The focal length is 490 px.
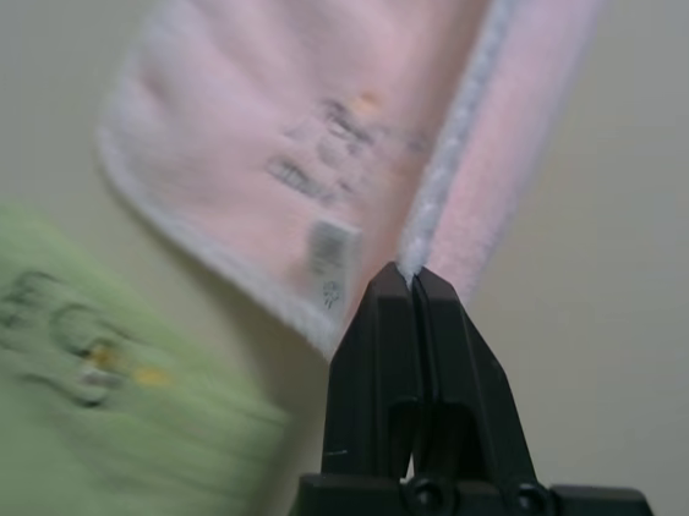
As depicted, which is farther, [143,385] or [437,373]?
[143,385]

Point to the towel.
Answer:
(338, 129)

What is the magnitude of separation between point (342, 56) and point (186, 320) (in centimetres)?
12.8

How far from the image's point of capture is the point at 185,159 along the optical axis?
20.9 cm

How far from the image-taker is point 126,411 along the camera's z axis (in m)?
0.207

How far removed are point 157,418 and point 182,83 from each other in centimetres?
14.4

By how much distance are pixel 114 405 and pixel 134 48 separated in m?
0.157

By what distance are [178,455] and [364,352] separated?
14.8 centimetres

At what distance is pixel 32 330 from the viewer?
0.690ft

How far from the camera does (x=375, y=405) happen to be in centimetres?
7.9

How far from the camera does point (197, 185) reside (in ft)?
0.686

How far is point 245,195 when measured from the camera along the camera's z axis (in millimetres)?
200

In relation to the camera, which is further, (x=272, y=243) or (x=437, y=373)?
(x=272, y=243)

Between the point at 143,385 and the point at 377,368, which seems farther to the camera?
the point at 143,385

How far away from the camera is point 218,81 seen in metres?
0.211

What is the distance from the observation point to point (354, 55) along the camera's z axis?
0.617 ft

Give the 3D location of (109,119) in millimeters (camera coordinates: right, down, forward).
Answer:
(-104, -62, 218)

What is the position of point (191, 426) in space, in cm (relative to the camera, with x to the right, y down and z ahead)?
(-6.4, 7.0, 20.5)
